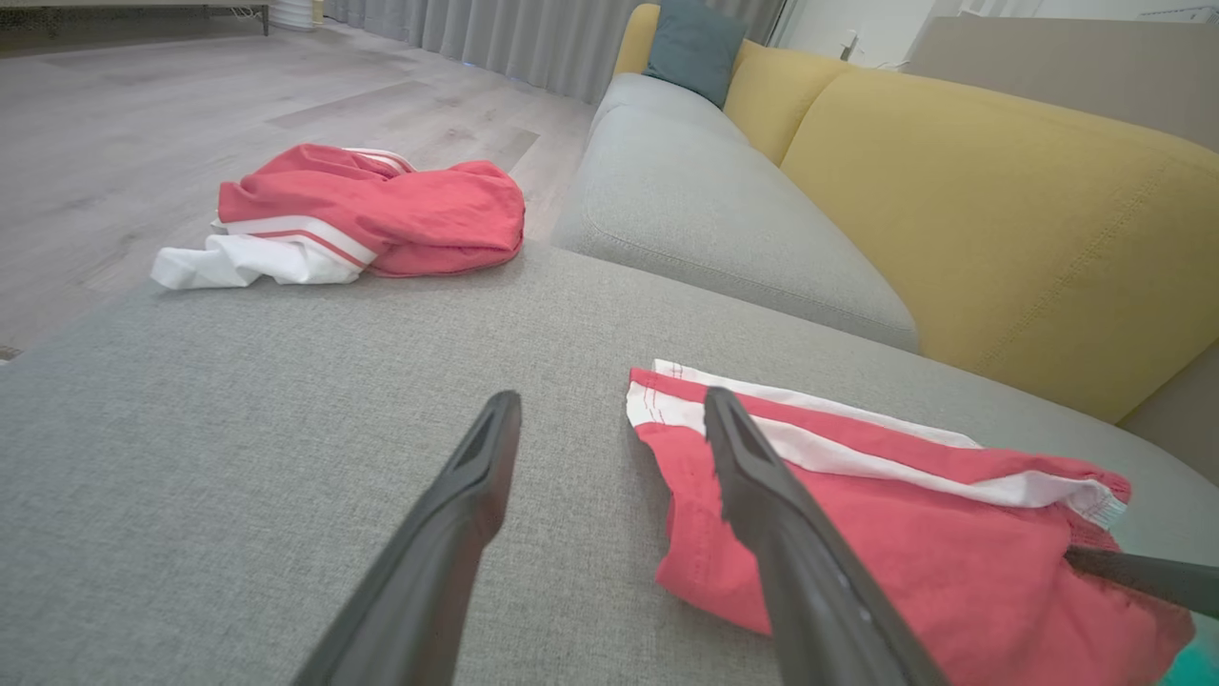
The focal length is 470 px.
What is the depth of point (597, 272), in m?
0.421
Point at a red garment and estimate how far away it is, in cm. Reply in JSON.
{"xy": [433, 222], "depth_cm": 31.4}
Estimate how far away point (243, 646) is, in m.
0.144
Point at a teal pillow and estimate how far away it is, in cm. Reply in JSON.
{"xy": [696, 44], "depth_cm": 234.2}
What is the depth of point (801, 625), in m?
0.061
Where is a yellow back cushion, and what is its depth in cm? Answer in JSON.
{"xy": [1026, 208], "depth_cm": 62.0}
